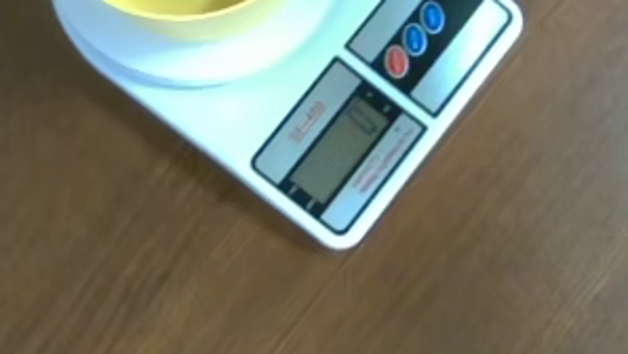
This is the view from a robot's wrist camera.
1. Say the depth of pixel (443, 245). No need to be exact.
33 cm
2. From where this photo was taken, how far away is pixel (26, 184)? No need to be exact.
35 cm
3. Determine the distance from pixel (291, 57) to pixel (26, 184). No need to be exact.
15 cm
4. Range to pixel (222, 256)? No need to be exact.
33 cm
5. Let me know the depth of pixel (64, 15). No need to be exact.
34 cm
6. How far from the camera would you say pixel (262, 68) is? No need to be exact.
33 cm
7. What's the depth of pixel (291, 57) in this frame? No need to be exact.
33 cm
